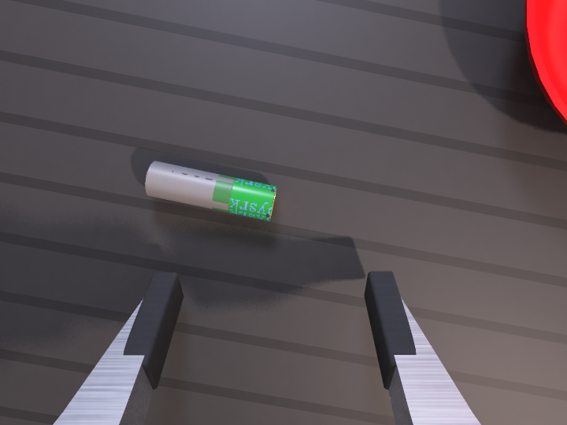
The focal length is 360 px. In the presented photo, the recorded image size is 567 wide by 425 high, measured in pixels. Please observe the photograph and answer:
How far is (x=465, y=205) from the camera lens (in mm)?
157

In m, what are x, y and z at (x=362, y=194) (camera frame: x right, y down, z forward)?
(0.034, -0.008, 0.156)

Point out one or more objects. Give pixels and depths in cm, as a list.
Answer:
- battery [210, 190]: 14.0 cm

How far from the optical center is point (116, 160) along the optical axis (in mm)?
153

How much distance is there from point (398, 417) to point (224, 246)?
0.291 ft

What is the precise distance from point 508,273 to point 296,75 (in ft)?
0.409

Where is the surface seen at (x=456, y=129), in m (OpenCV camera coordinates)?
(0.074, -0.035, 0.155)

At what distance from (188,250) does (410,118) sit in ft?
0.360

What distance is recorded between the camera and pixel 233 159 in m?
0.154

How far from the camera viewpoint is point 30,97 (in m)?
0.151

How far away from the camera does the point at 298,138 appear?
154 millimetres

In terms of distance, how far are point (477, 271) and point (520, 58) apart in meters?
0.093

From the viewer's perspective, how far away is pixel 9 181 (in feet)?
0.499

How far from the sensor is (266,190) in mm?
142

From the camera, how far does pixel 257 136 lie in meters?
0.154
